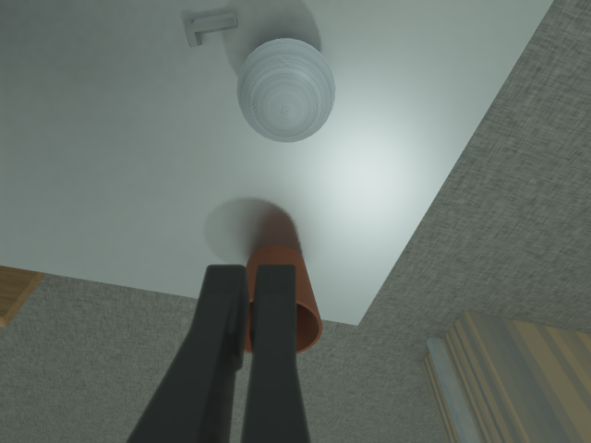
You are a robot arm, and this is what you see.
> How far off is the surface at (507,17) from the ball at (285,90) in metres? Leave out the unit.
0.168
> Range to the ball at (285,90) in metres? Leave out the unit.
0.218
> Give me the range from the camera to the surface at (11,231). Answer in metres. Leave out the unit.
0.362
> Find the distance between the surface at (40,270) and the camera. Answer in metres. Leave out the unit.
0.396
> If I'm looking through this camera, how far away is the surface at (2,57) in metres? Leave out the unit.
0.265
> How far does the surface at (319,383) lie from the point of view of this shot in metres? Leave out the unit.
1.952
